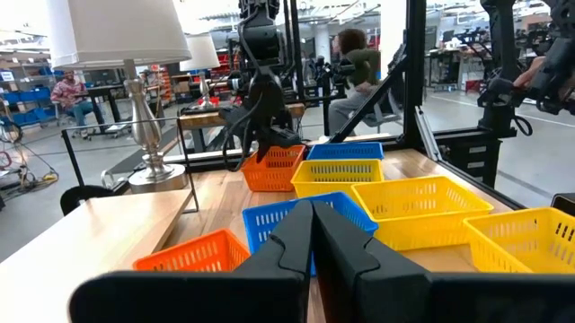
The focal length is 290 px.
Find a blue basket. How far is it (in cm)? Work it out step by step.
Location: (362, 151)
Endpoints: (310, 151), (382, 151)
Size in pixels = 382 − 310 = 72 px
True size ≈ 16.4 cm
Depth = focal length × true size ÷ size in pixels = 290 × 16.4 ÷ 72 = 66.1 cm
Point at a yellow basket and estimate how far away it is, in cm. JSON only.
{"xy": [418, 207], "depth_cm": 48.4}
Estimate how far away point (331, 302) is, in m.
0.076
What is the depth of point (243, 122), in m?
0.543
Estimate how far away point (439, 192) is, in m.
0.475
